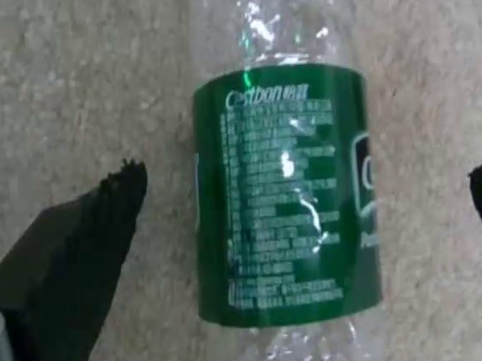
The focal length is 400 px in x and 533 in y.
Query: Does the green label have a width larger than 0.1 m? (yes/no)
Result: no
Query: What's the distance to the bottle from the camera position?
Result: I'd estimate 0.110 m.
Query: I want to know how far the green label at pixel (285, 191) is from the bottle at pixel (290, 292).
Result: roughly 0.021 m
